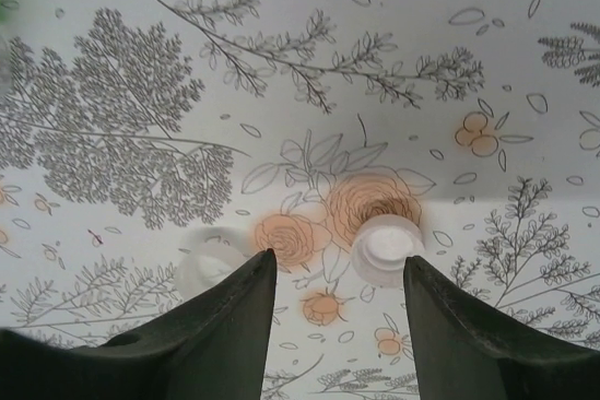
[request] What side-to-side motion aligns the claw with the white bottle cap at pixel (389, 238) (inches)?
[reply] right 0.8
[request] How far ahead of your fingertips is the white bottle cap at pixel (389, 238), counting only the way the gripper faces (inches)? Just the number.
[reply] 0.8
